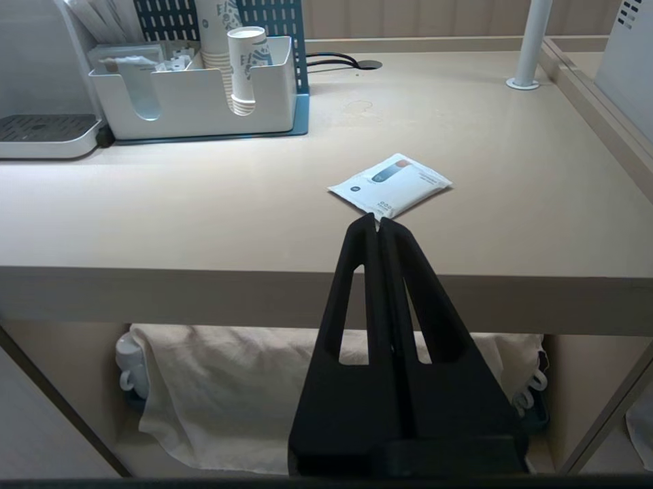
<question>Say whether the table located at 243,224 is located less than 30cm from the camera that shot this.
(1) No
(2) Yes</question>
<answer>1</answer>
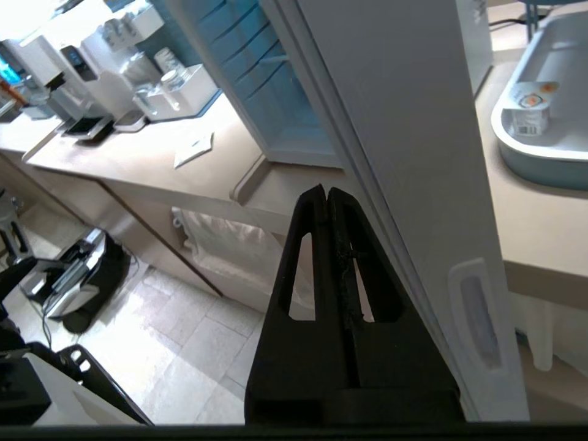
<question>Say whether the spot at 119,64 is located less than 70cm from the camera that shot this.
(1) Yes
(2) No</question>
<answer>2</answer>
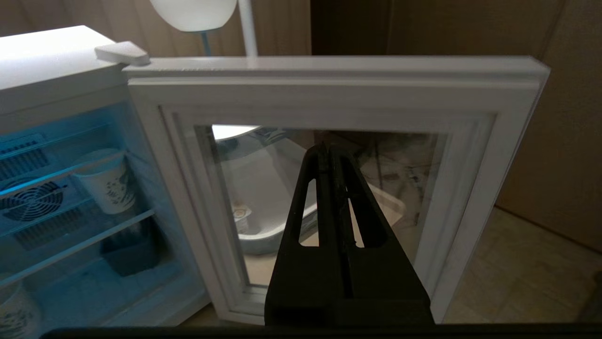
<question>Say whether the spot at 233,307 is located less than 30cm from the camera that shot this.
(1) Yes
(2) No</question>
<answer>2</answer>
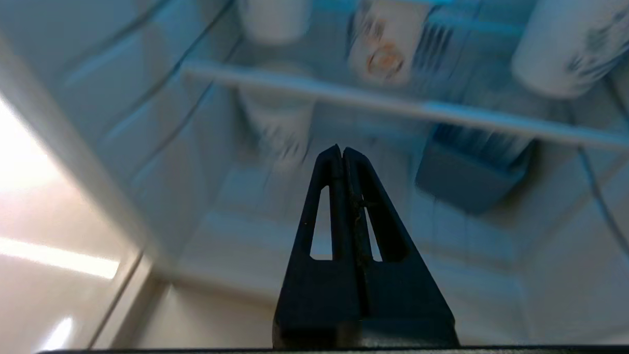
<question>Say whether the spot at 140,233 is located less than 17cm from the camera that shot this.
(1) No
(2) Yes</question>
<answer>1</answer>
